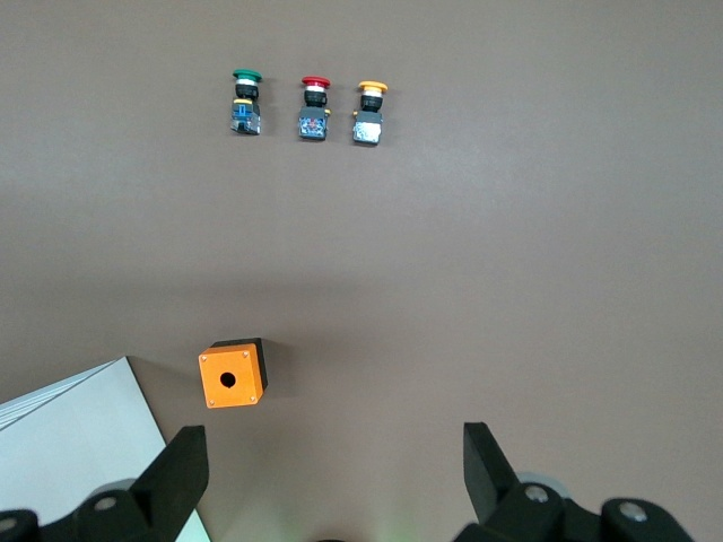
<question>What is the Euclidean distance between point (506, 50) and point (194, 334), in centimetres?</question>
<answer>60 cm</answer>
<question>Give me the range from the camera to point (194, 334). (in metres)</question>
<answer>0.66 m</answer>
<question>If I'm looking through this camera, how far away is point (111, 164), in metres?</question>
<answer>0.62 m</answer>
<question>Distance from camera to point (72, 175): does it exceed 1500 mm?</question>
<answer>nope</answer>
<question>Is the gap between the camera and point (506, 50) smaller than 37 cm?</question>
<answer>nope</answer>
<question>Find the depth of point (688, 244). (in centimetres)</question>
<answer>62 cm</answer>
